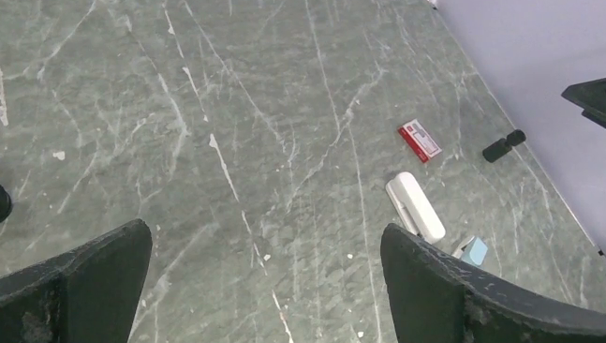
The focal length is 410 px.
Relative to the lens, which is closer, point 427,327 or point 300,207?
point 427,327

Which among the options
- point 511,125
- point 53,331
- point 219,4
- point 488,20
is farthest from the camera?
point 488,20

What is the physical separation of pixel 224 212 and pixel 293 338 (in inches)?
6.46

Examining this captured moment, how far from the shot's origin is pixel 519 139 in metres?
0.678

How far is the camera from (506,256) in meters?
0.633

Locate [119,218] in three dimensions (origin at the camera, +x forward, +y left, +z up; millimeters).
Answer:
(427, 200, -51)

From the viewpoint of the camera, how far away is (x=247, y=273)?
45.6cm

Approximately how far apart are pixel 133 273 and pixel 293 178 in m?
0.420

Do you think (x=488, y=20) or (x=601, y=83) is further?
(x=488, y=20)

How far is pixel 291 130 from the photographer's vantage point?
22.95 inches

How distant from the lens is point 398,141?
2.170 ft

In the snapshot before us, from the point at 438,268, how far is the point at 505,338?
0.100 ft

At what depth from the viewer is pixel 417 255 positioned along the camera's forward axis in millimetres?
110

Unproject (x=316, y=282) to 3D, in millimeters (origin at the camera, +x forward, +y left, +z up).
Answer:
(484, -15, -133)

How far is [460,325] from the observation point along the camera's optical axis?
0.274 feet

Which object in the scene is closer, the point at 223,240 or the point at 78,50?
the point at 223,240

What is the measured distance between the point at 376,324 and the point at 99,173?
0.368 m

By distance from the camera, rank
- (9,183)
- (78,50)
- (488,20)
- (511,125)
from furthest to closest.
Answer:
(488,20) → (511,125) → (78,50) → (9,183)

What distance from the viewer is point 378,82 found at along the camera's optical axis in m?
0.714

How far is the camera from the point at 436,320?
0.314ft

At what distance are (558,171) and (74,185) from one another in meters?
0.846

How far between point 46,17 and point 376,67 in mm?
514

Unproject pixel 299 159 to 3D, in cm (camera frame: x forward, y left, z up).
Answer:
(56.3, 0.6, 1.6)
